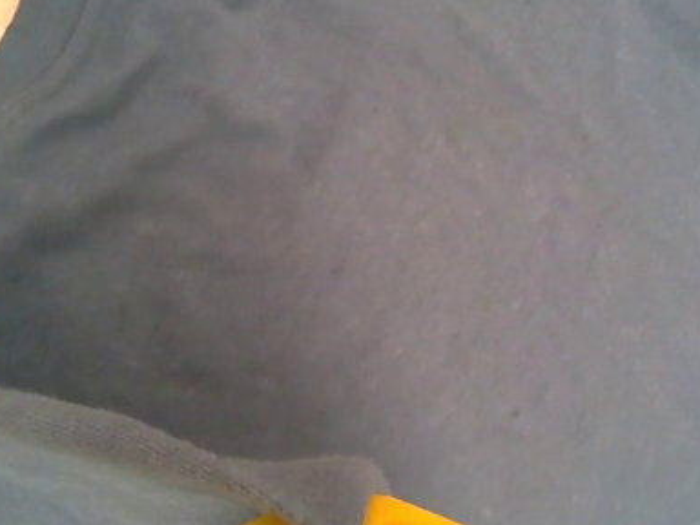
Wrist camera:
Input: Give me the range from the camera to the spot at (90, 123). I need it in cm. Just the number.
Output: 22.9
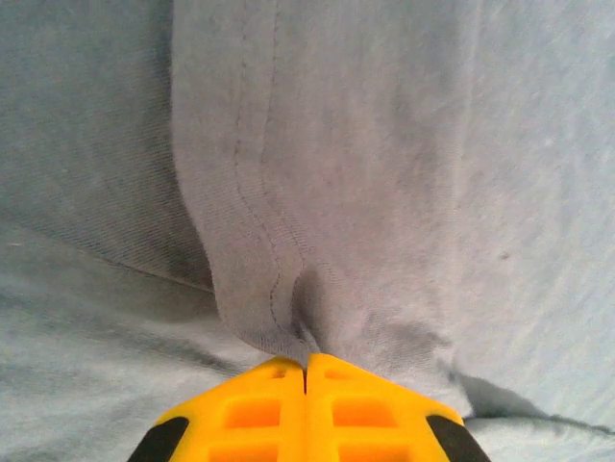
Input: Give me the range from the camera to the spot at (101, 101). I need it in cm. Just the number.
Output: 7.2
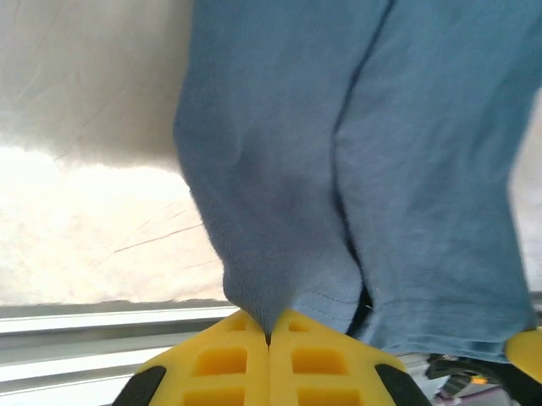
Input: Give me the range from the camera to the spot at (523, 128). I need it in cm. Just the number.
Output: 21.1
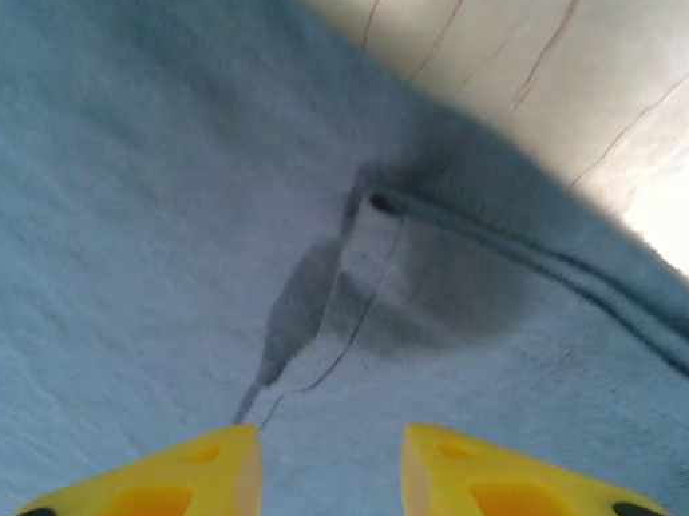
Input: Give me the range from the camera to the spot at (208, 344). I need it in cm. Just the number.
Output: 15.2
